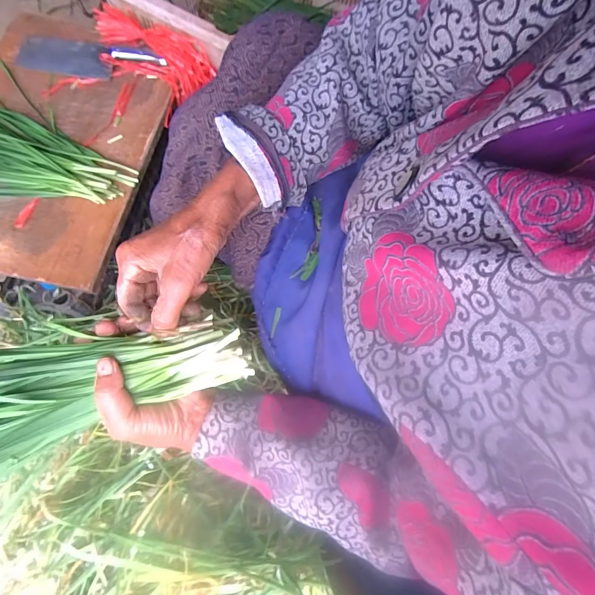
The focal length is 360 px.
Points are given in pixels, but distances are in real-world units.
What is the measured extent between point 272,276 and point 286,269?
0.69 inches

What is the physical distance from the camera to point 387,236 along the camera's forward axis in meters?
0.240

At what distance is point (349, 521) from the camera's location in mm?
320

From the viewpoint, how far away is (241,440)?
0.330 metres

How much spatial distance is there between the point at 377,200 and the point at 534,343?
131mm

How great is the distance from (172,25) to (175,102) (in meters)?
0.127

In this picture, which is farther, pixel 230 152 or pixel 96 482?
pixel 96 482

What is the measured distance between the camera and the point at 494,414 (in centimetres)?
17.9

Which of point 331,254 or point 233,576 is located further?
point 233,576

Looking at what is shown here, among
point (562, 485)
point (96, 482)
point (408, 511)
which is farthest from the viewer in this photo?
point (96, 482)

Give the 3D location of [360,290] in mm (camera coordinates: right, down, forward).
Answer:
(46, -6, 267)

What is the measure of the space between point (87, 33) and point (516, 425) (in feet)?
2.996

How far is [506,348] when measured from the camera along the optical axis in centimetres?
17.5

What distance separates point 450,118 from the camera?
0.751 feet

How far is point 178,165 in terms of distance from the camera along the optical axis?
0.418m

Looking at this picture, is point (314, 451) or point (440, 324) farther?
point (314, 451)

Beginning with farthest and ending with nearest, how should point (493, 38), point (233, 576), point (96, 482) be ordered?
point (96, 482) > point (233, 576) > point (493, 38)

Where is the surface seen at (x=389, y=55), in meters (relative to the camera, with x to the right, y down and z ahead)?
(0.074, -0.197, 0.286)

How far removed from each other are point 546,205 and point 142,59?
768 millimetres

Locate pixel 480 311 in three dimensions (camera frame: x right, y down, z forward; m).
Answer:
(0.092, 0.007, 0.186)

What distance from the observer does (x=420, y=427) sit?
0.193 metres

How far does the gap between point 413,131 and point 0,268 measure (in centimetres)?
62.4

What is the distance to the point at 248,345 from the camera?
1.974 ft
